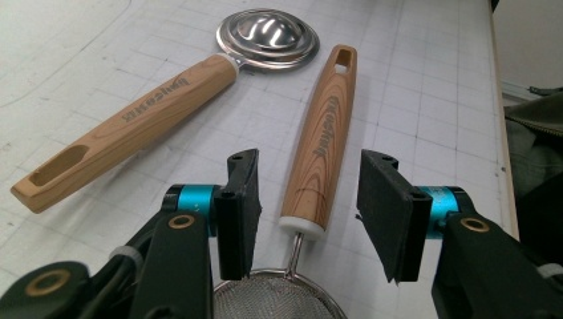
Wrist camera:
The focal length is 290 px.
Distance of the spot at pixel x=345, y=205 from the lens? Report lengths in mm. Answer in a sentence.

In camera coordinates, the spot at pixel x=345, y=205 has a depth of 145 millimeters.

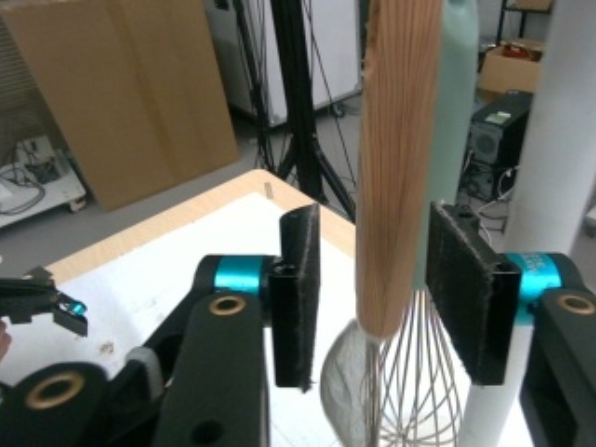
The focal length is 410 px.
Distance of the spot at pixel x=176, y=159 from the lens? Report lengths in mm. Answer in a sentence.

In camera coordinates, the spot at pixel x=176, y=159 has a depth of 2083 millimeters.

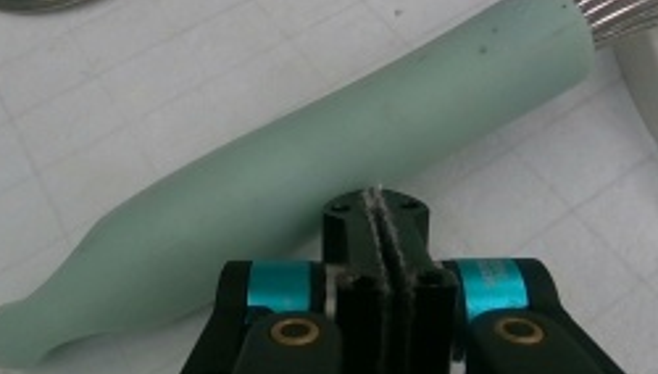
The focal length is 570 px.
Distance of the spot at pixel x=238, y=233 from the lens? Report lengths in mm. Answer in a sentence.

In camera coordinates, the spot at pixel x=238, y=233 has a depth of 106 millimeters.

